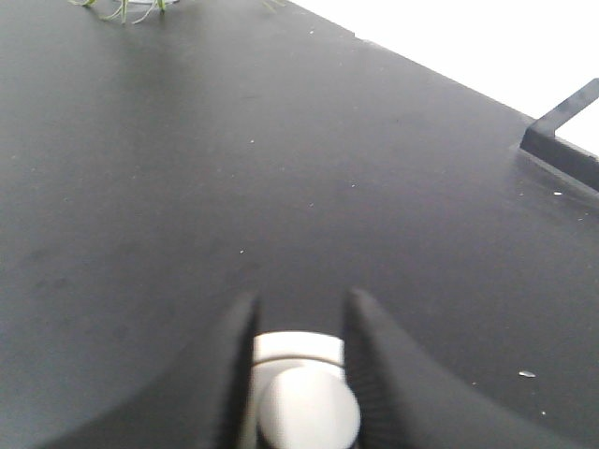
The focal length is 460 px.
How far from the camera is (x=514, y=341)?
274mm

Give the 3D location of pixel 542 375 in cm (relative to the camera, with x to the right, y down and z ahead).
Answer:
(13.2, 9.1, 25.5)

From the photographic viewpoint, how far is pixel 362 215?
1.223 feet

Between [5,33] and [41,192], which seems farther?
[5,33]

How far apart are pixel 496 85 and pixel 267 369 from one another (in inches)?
23.72

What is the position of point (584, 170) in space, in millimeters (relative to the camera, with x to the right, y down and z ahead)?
(265, -36, 436)

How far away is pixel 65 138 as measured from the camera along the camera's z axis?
42.9cm

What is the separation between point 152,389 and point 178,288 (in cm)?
21.6

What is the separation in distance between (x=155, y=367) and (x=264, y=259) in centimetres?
10.3

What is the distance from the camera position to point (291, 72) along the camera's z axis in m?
0.662

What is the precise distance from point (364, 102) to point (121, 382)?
1.526ft

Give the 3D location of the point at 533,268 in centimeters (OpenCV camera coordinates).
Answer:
(16.8, 4.3, 33.6)

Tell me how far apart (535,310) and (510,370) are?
0.202 feet

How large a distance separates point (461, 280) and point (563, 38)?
14.12 inches

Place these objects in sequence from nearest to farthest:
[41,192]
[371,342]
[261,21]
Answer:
1. [371,342]
2. [41,192]
3. [261,21]

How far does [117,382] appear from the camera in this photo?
225mm

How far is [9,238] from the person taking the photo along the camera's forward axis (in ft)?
1.000

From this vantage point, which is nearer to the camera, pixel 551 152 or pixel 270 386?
pixel 270 386

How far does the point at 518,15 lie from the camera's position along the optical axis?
1.839ft

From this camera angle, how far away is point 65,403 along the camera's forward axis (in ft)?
0.697

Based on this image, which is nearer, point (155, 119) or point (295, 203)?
point (295, 203)

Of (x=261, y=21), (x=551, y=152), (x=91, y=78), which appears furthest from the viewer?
(x=261, y=21)

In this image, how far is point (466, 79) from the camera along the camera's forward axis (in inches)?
25.73
